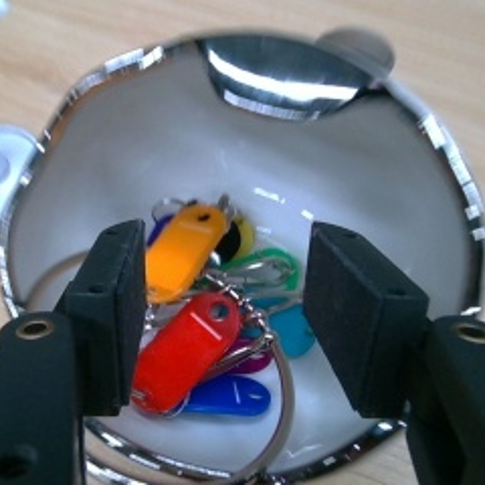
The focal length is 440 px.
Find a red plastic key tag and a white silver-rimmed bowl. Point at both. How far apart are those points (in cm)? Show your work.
Red plastic key tag: at (190, 344), depth ≈ 14.9 cm
White silver-rimmed bowl: at (209, 116), depth ≈ 16.4 cm
Difference in the image plane ≈ 8.2 cm
Depth difference = 16.4 - 14.9 = 1.5 cm
Distance = √(difference in the image plane² + depth difference²) = √(8.2² + 1.5²) = 8.3 cm
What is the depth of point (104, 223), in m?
0.166
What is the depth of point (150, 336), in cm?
15.4
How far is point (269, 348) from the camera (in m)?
0.154
